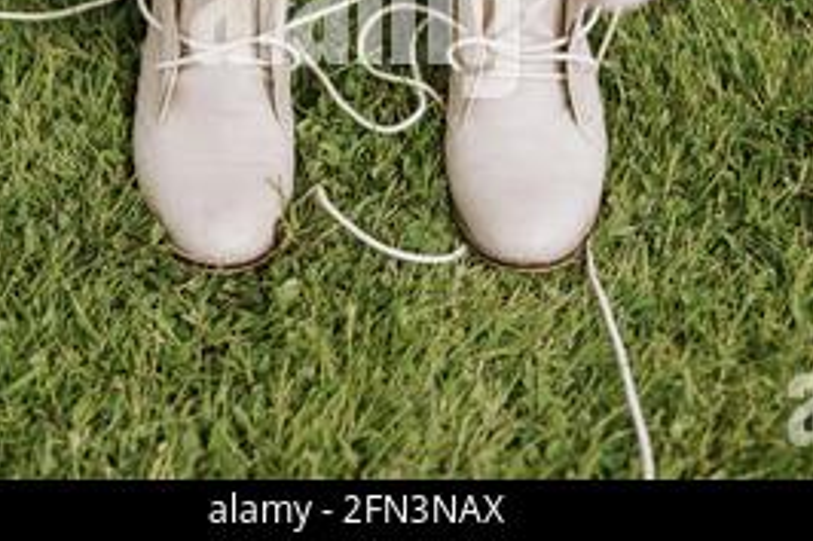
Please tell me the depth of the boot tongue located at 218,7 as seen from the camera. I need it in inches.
66.3in

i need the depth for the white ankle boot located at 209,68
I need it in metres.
1.709m

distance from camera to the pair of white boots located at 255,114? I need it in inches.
67.4in

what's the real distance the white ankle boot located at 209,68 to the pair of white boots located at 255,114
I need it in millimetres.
38mm

